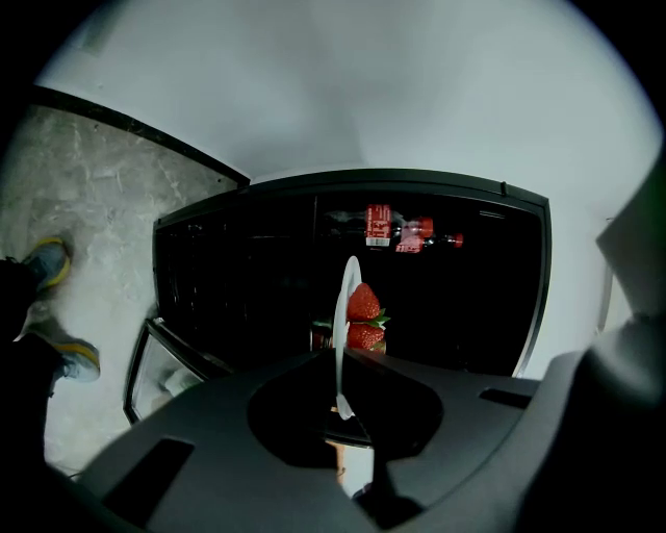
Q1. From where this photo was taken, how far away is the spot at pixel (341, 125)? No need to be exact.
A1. 16 in

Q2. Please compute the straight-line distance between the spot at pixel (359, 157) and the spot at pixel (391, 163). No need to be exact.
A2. 6 in

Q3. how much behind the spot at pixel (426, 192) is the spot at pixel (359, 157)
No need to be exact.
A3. 15 in

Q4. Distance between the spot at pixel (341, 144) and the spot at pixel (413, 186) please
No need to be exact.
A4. 19 in

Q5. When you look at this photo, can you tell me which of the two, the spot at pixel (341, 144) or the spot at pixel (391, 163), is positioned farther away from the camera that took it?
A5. the spot at pixel (391, 163)

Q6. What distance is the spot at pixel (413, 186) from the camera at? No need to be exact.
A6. 7 in

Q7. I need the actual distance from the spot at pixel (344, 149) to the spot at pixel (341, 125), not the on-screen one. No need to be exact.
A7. 5 in

